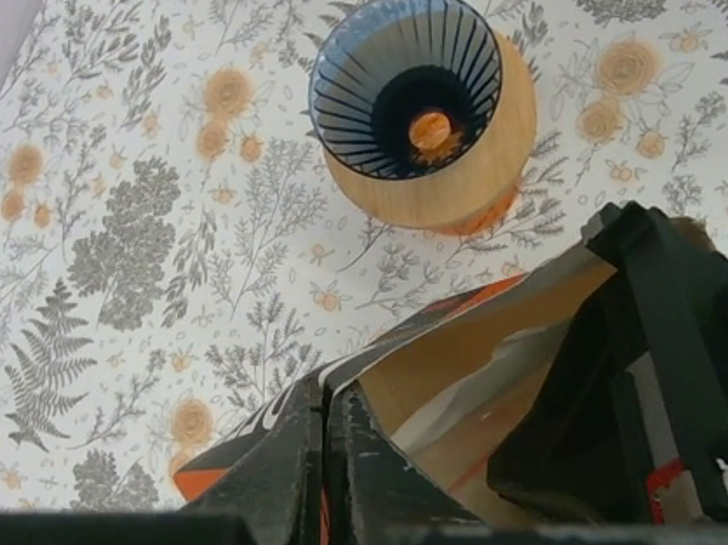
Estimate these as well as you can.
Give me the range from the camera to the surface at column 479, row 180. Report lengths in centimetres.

Approximately 36.6cm.

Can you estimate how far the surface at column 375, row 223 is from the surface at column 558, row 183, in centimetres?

It comes to 13.7cm.

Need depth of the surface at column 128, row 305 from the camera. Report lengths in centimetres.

That's 59.0cm.

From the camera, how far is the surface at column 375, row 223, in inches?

Approximately 20.9in.

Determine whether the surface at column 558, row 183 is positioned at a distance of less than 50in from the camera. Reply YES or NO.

YES

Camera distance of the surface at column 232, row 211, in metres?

It's about 0.570m away.

